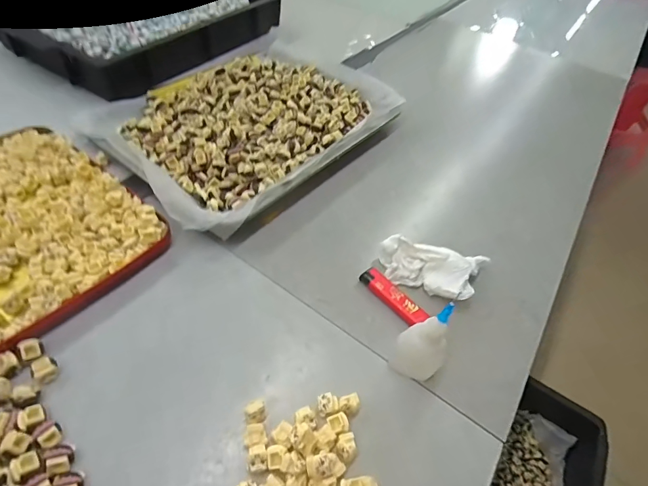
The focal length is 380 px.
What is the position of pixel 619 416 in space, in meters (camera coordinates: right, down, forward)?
(0.832, 0.492, 1.129)

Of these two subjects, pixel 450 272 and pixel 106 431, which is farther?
pixel 450 272

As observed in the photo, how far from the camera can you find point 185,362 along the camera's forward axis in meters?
0.282

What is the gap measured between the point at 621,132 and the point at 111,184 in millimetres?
2658

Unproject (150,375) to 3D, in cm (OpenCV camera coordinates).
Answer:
(-12.7, 9.6, 26.8)

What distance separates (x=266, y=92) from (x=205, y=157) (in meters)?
0.171

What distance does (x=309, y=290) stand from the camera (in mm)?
343

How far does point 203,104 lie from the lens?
18.75 inches

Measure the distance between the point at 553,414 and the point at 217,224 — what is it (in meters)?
0.937

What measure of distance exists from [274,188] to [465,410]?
259mm

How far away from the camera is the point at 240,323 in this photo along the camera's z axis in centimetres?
31.1

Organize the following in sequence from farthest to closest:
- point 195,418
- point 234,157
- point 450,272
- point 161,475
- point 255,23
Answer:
1. point 255,23
2. point 234,157
3. point 450,272
4. point 195,418
5. point 161,475

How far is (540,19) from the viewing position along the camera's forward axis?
1747mm

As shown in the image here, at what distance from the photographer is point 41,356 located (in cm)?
25.8

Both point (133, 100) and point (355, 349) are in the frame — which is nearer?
point (355, 349)

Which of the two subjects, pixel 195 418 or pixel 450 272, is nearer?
pixel 195 418

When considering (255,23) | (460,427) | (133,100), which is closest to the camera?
(460,427)

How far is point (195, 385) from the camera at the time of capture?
27.3 centimetres

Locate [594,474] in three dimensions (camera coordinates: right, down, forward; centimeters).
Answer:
(55.3, 47.7, 81.7)

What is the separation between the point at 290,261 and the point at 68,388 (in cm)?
20.4

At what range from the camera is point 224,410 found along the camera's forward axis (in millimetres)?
267

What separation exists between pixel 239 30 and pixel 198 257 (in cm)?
46.1

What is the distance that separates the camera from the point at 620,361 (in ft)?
3.628
